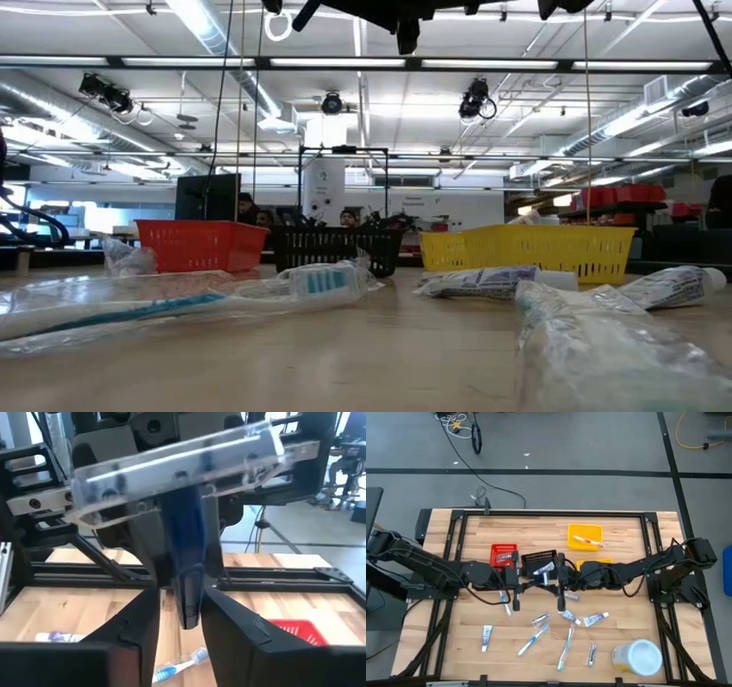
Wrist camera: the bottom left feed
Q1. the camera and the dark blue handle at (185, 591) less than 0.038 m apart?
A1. no

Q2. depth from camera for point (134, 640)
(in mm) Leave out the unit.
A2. 59

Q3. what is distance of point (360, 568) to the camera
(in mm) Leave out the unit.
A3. 2490

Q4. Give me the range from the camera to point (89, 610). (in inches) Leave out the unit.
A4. 18.4

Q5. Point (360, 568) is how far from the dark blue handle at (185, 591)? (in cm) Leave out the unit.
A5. 293.2

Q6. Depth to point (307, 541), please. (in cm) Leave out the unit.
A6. 300.9

